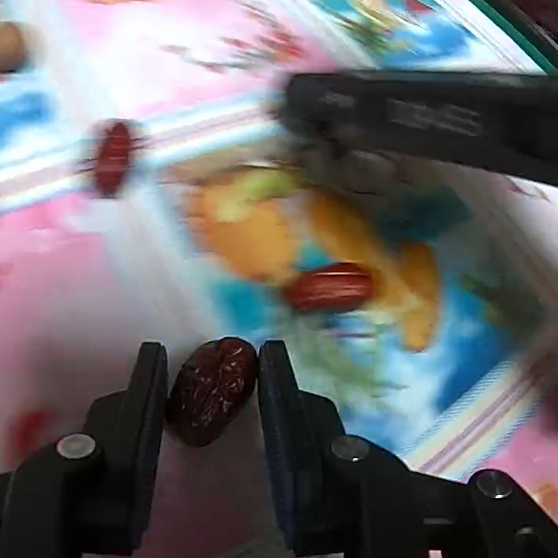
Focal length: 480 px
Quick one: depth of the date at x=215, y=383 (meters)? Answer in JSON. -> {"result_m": 0.118}
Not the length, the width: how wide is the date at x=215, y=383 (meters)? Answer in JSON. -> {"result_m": 0.019}
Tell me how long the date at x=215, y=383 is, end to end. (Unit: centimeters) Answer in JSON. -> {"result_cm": 3.1}
